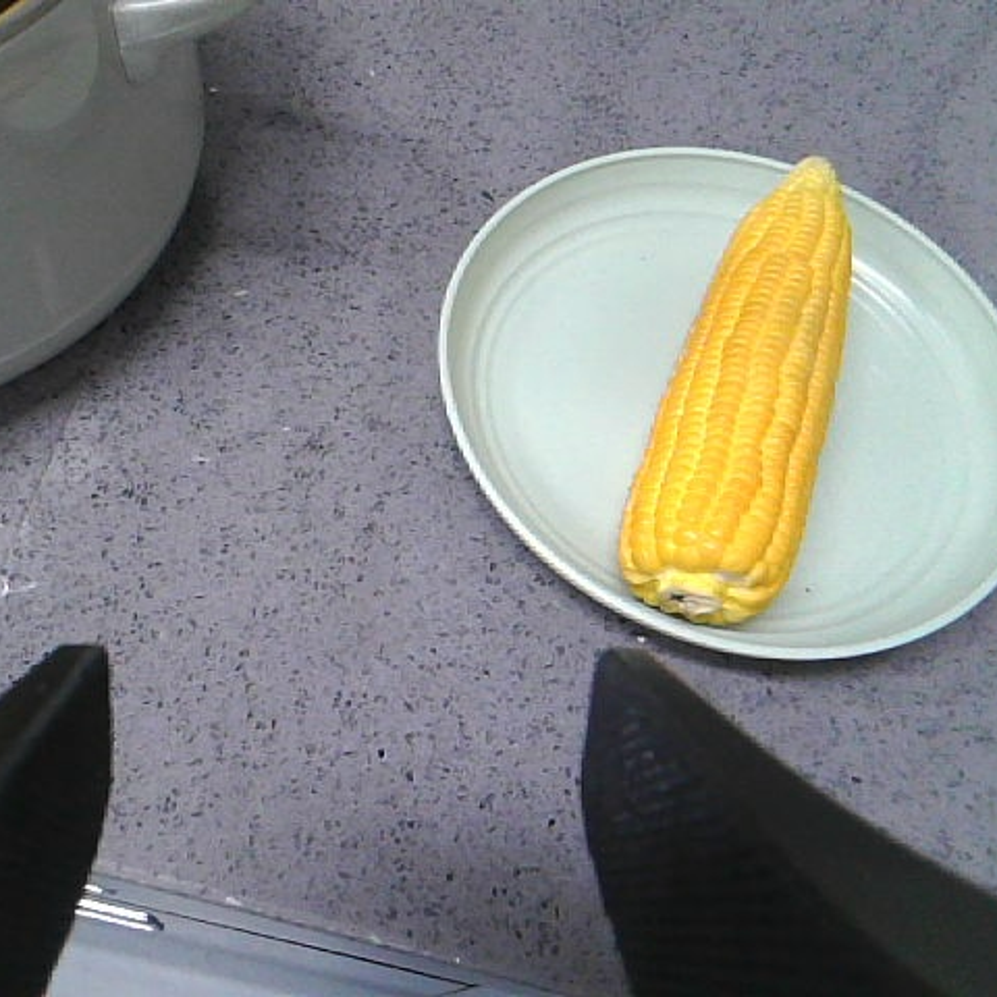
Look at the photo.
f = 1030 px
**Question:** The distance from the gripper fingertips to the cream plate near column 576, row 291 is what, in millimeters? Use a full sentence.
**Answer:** The separation between the fingertips and the cream plate near column 576, row 291 measures 282 millimeters.

